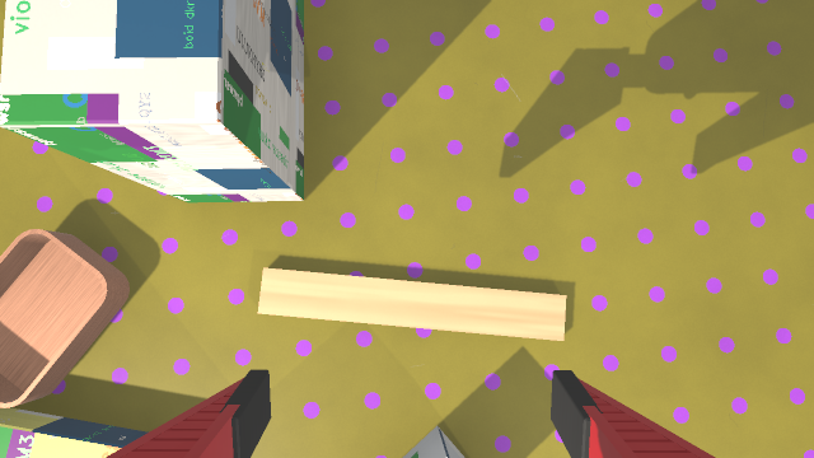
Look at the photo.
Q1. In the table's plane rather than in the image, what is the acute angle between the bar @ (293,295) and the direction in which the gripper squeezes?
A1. 5°

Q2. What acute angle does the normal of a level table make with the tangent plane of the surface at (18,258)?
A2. 0°

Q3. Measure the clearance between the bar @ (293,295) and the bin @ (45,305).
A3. 6.7 cm

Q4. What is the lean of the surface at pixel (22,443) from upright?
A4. 90°

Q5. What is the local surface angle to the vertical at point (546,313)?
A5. 90°

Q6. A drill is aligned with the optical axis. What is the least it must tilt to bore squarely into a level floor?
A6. 7°

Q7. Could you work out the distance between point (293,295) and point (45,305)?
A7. 12.3 cm

